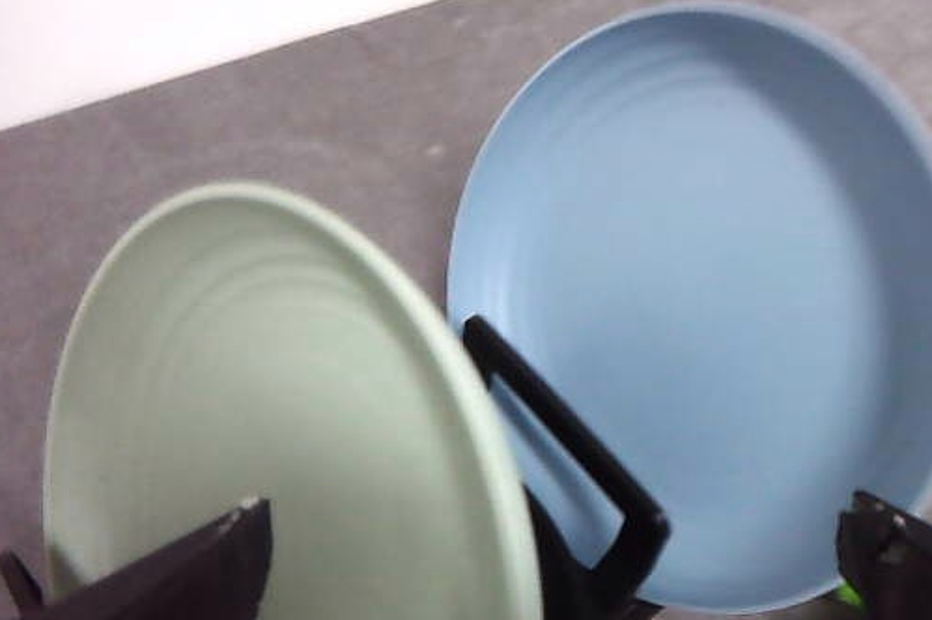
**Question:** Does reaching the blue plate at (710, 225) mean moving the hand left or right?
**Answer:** right

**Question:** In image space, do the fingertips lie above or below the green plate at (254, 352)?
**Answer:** below

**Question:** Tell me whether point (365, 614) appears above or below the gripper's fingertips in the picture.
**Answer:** below

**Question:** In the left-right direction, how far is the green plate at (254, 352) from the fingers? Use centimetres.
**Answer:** 7.9 centimetres left

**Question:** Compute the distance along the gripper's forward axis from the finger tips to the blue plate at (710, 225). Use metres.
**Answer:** 0.182 metres

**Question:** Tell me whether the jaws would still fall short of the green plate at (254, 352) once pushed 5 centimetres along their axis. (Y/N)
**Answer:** Y

